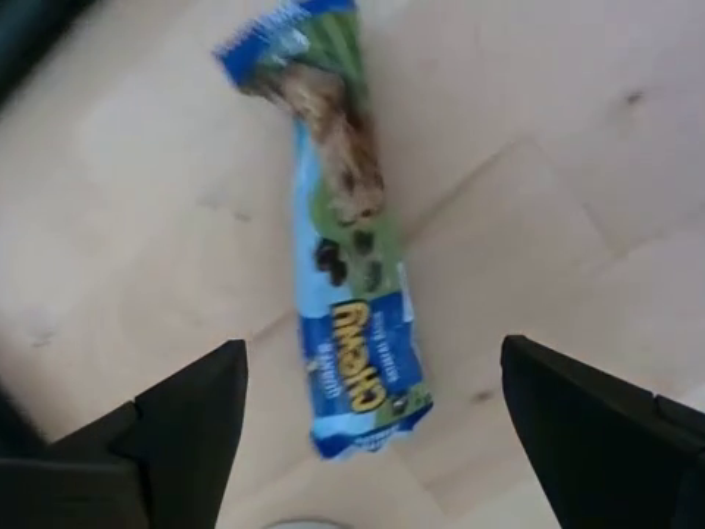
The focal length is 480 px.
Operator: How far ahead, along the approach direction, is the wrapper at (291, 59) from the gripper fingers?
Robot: 3.6 centimetres
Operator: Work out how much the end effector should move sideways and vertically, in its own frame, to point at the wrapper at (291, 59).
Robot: Left: 1.9 centimetres, up: 6.4 centimetres
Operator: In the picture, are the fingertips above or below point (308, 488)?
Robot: Above
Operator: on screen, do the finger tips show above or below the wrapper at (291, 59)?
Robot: Below
